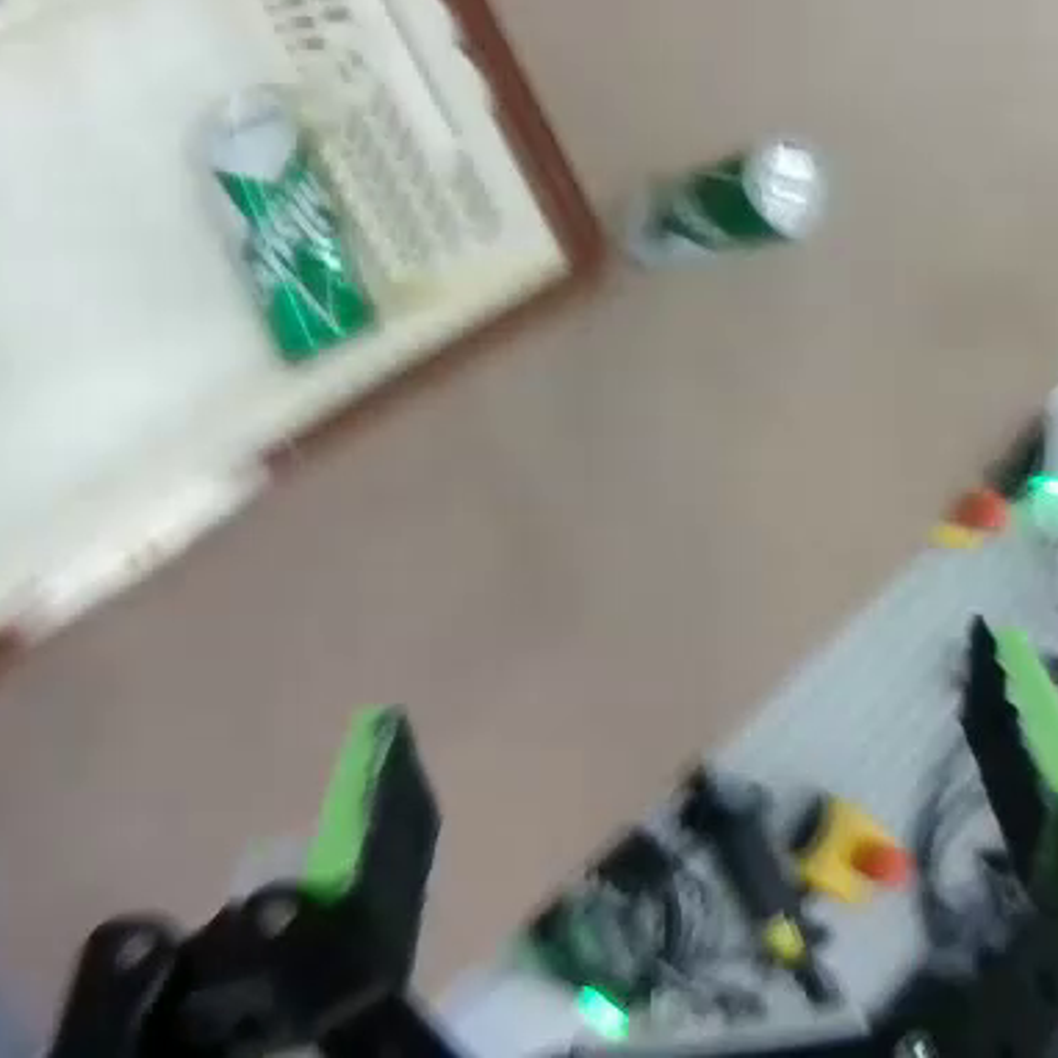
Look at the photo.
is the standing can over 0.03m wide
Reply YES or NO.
YES
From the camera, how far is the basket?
0.333m
